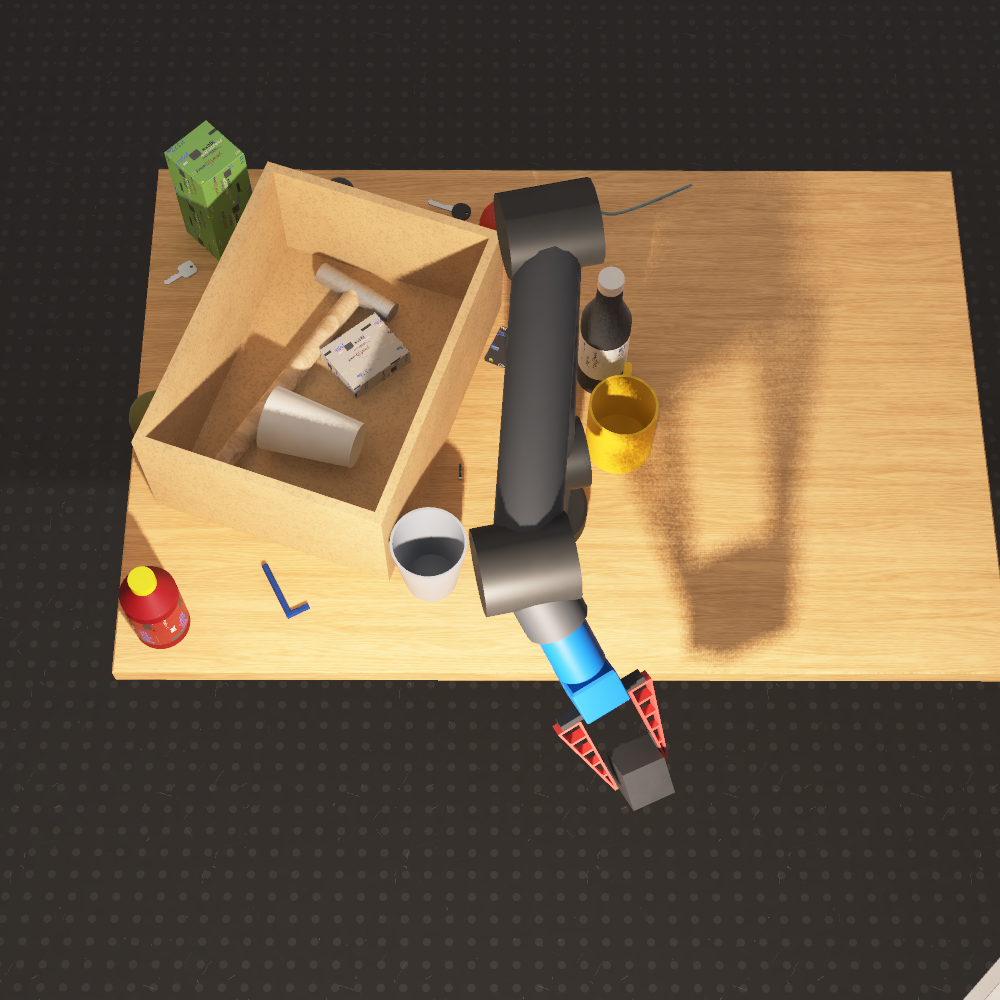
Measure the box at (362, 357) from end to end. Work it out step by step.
True size ≈ 9.0 cm
Endpoints: (336, 375), (395, 335)
Size in pixels = sqrt((395 - 336)^2 + (375 - 335)^2) = 71 px
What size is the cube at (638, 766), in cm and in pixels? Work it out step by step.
True size ≈ 6.2 cm
Endpoints: (628, 742), (654, 801)
Size in pixels = sqrt((654 - 628)^2 + (801 - 742)^2) = 64 px
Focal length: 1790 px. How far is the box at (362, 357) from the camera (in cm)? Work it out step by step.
Depth = focal length * true size / size in pixels = 1790 * 9.0 / 71 = 226.9 cm
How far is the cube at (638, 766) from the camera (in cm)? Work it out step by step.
Depth = focal length * true size / size in pixels = 1790 * 6.2 / 64 = 173.4 cm
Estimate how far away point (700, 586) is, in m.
2.125
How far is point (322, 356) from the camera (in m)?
2.228
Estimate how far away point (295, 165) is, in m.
3.245
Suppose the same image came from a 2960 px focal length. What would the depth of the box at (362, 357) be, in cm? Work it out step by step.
Depth = focal length * true size / size in pixels = 2960 * 9.0 / 71 = 375.2 cm
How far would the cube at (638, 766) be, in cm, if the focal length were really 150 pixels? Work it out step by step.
Depth = focal length * true size / size in pixels = 150 * 6.2 / 64 = 14.5 cm
